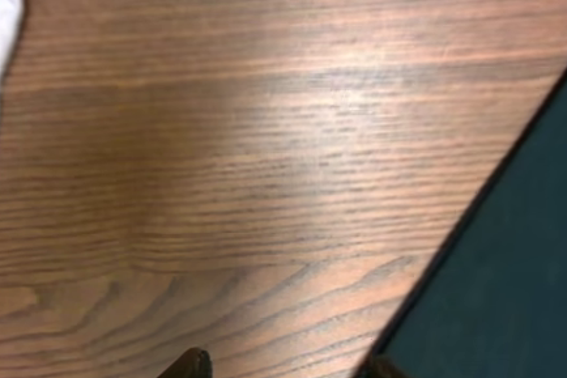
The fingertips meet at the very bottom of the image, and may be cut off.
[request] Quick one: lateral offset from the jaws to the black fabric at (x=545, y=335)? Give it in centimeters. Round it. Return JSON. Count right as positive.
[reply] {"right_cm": 14}
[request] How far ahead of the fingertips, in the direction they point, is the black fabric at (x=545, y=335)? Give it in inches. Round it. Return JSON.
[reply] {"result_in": 4}
